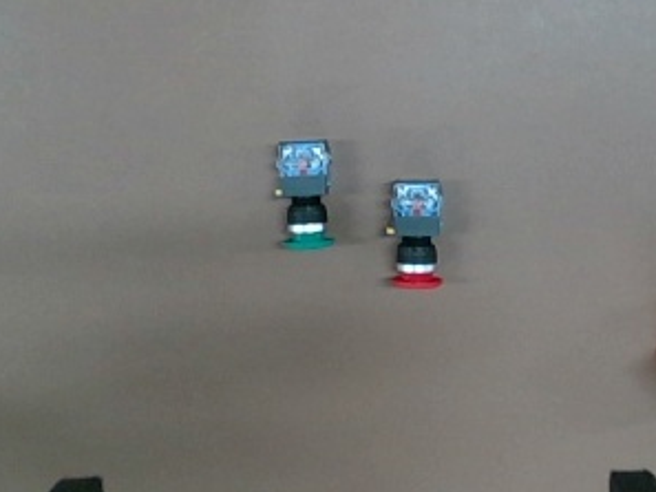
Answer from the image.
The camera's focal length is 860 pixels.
<question>How much distance separates the camera from the point at <124, 261>?</question>
<answer>Approximately 0.670 metres.</answer>
<question>What is the depth value of the point at <632, 146>?</question>
<answer>Approximately 0.603 metres.</answer>
<question>From where this photo was taken, how far away is the point at <135, 334>?</question>
<answer>Approximately 0.680 metres.</answer>
<question>Give me the range from the camera to the point at <449, 327>.</question>
<answer>Approximately 0.647 metres.</answer>
<question>How far does the point at <617, 246> lie from the point of view of this shot?</question>
<answer>Approximately 0.619 metres.</answer>
<question>What depth would a depth sensor at the camera report for the point at <255, 276>?</question>
<answer>Approximately 0.659 metres.</answer>
<question>The point at <372, 210>: less than 0.3 metres from camera?</question>
<answer>No.</answer>
